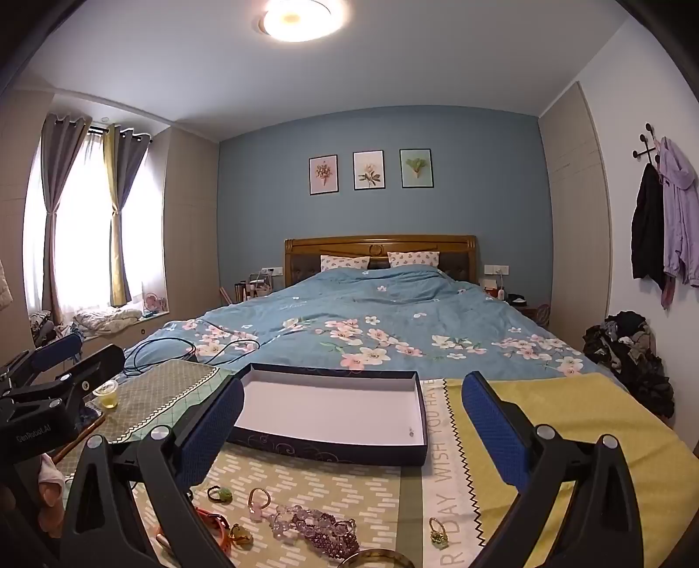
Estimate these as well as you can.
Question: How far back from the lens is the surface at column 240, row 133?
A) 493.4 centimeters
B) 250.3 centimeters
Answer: B)

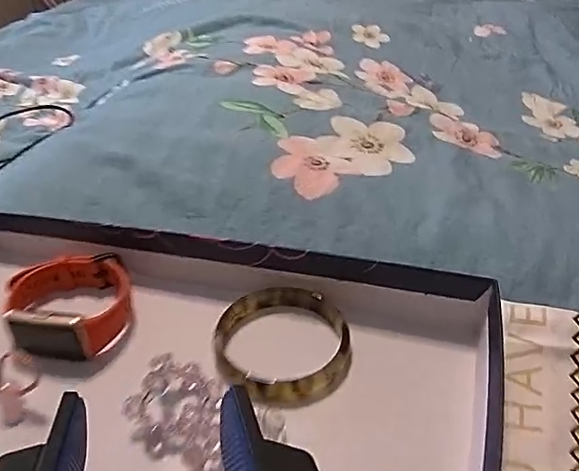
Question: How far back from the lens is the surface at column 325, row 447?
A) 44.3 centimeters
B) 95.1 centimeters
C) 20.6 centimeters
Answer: C)

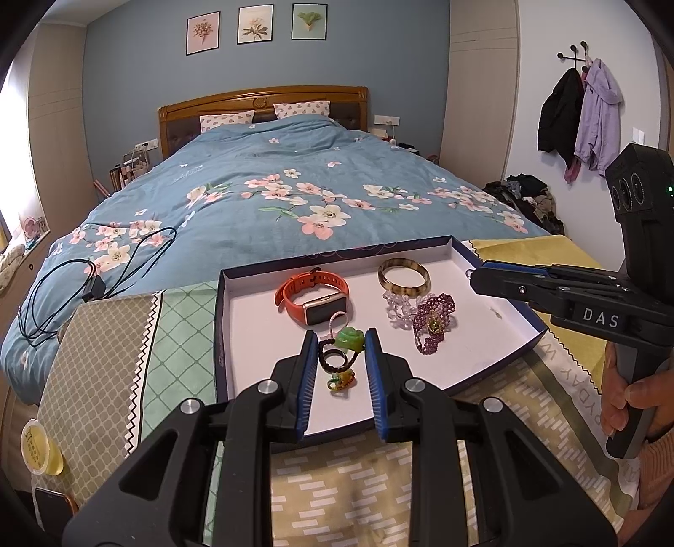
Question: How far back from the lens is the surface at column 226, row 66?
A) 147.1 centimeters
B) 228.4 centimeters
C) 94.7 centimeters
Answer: A)

